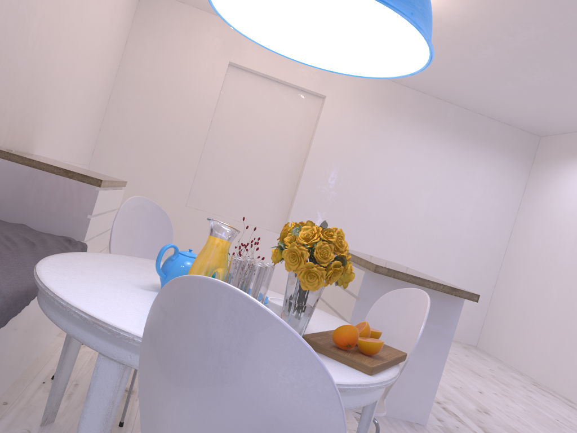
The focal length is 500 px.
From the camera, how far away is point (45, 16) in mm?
3179

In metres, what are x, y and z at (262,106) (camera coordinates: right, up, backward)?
(-0.32, 1.35, -6.11)

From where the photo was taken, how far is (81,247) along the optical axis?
2.65 meters

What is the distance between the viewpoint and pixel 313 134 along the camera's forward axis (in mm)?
6218

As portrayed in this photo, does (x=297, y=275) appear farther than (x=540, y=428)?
No

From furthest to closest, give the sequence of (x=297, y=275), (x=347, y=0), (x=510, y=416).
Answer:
(x=510, y=416), (x=347, y=0), (x=297, y=275)

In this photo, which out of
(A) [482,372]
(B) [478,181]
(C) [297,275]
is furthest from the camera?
(B) [478,181]

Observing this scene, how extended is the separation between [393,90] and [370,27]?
16.6 feet

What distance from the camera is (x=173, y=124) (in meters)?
5.80

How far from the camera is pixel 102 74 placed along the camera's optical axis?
5.04 m

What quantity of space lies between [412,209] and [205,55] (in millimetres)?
3167

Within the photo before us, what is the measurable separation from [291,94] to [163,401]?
5.67 metres

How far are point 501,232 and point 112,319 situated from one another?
6.41 m

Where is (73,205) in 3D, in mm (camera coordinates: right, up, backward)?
(-1215, 62, -2825)

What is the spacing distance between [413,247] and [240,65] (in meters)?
3.13

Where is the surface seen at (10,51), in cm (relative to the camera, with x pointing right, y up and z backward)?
(-158, 94, -284)

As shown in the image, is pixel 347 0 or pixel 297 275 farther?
pixel 347 0

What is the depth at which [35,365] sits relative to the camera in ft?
7.26

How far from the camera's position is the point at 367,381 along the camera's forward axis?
1.23 meters

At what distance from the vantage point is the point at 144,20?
567 centimetres

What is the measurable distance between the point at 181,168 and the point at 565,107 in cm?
431

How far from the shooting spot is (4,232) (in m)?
2.38

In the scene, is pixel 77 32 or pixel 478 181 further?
pixel 478 181
